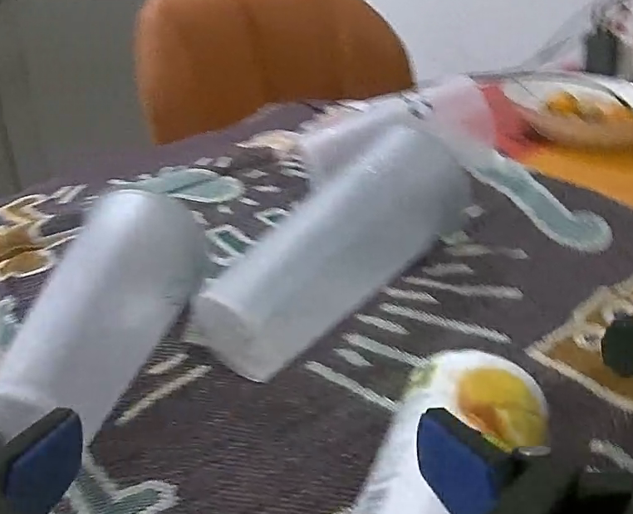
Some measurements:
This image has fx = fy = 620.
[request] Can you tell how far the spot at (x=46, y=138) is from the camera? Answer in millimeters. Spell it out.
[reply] One thousand six hundred fifty-three millimetres
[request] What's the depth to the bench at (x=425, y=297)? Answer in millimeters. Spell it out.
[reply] Three hundred seventy-one millimetres
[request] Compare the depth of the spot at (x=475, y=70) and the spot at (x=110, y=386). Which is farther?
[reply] The spot at (x=475, y=70)
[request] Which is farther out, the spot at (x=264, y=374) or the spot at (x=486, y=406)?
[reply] The spot at (x=264, y=374)
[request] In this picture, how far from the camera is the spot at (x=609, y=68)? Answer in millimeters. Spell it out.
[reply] Seven hundred seven millimetres
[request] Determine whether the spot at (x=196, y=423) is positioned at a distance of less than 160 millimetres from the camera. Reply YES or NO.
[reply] NO
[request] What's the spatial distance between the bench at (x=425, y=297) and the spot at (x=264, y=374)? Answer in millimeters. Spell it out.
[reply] One hundred fourteen millimetres
